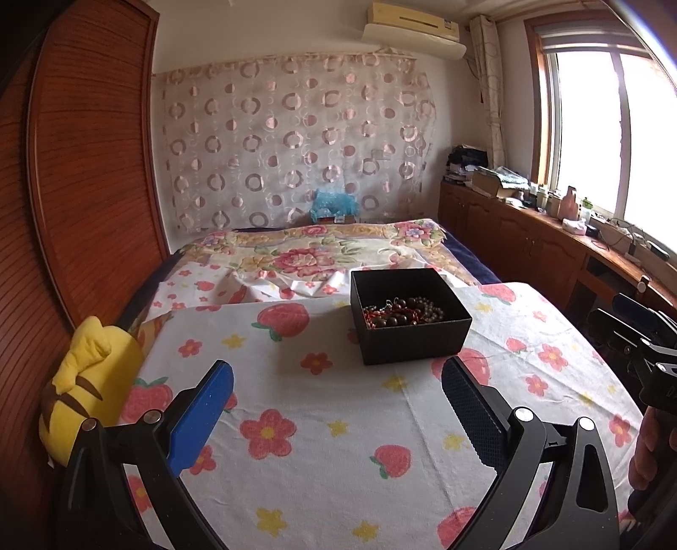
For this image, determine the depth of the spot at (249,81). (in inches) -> ~56.6in
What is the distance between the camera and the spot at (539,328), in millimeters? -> ~328mm
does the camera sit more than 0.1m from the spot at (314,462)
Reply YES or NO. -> YES
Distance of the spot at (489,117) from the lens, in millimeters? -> ~1525mm
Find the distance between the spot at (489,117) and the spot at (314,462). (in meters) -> ~2.401m
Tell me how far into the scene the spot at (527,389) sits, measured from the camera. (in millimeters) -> ~236mm
